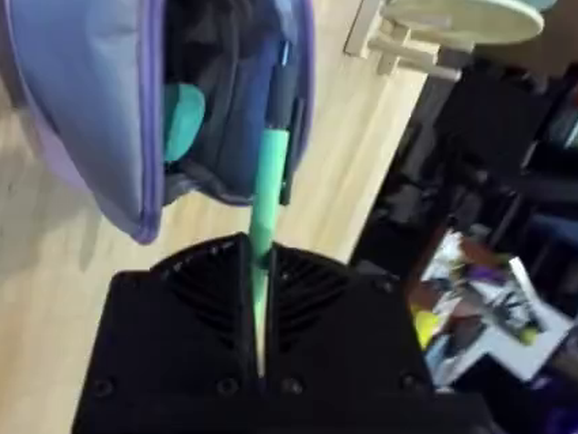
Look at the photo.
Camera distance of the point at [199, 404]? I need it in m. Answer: 0.109 meters
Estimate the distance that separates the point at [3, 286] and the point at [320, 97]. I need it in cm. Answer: 27.2 centimeters
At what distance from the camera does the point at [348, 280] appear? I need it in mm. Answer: 155 millimeters
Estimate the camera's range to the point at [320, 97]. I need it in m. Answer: 0.411 meters
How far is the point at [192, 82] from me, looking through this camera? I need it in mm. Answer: 255 millimeters
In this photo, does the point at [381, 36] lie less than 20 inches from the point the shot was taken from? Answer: Yes
